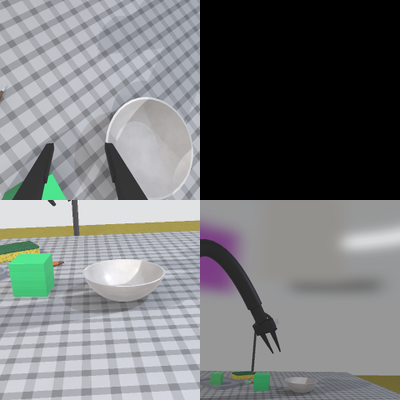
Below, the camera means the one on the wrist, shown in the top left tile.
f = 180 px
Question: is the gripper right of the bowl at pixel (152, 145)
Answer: nope

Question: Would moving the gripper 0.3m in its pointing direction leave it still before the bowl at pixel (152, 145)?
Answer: nope

